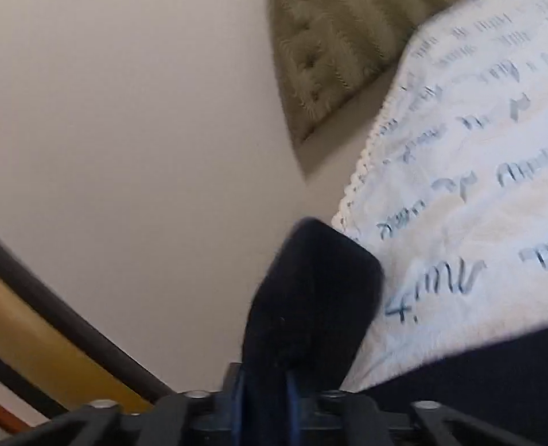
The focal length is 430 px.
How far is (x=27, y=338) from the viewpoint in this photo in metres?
0.413

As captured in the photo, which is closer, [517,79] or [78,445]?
[78,445]

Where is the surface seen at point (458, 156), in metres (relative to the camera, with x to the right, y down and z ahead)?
(0.104, -0.040, 0.227)

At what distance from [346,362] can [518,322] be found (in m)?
0.069

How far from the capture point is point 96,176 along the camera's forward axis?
583 mm

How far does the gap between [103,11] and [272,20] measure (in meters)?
0.245

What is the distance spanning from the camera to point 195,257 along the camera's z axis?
0.646m

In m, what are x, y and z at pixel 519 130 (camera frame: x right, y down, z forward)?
(0.138, -0.056, 0.211)

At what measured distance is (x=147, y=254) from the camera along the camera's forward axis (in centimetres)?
62.6

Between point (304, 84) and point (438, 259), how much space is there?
473 millimetres

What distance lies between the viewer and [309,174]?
65.9 cm

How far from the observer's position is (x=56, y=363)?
42.6cm

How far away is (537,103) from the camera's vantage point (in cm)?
22.1

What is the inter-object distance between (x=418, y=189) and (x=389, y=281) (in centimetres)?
6.6

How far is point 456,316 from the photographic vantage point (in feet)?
0.483

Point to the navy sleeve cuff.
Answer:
[309,291]

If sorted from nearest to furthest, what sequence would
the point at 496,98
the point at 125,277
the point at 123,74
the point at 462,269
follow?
1. the point at 462,269
2. the point at 496,98
3. the point at 123,74
4. the point at 125,277

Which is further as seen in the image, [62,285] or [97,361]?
[62,285]
